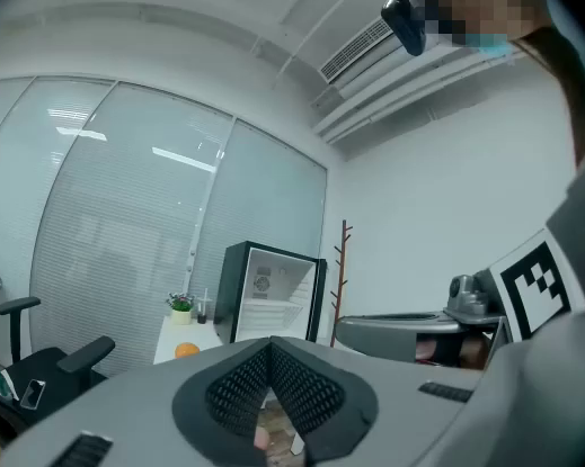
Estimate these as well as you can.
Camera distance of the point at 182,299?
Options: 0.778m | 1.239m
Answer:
0.778m
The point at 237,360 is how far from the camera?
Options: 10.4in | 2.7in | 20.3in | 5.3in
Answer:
2.7in
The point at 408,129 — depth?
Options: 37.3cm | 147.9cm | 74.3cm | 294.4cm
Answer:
147.9cm
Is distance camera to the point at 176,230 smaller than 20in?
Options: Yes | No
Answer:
No
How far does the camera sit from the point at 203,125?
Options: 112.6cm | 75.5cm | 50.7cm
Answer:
112.6cm
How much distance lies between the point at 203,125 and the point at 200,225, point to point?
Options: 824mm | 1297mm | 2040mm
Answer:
824mm
